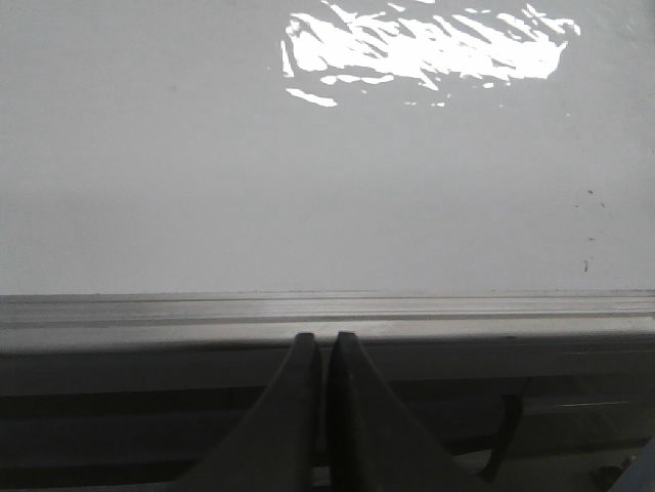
depth at the spot at (x=239, y=217) = 19.5 centimeters
depth at the spot at (x=30, y=222) = 18.1 centimeters
depth at the spot at (x=466, y=218) = 20.5 centimeters
depth at the spot at (x=31, y=124) = 18.8 centimeters
depth at the spot at (x=250, y=470) = 6.4 centimeters
